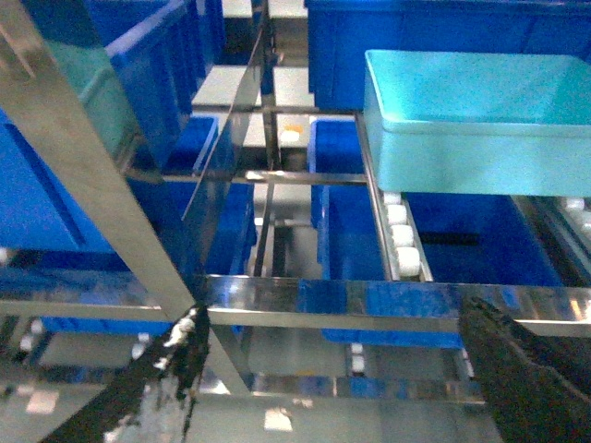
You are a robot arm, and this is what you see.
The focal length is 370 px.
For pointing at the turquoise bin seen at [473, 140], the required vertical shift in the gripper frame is down.
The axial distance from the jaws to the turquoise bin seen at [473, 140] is 329 millimeters.
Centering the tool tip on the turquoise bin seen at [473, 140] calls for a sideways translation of 183 millimeters to the right.
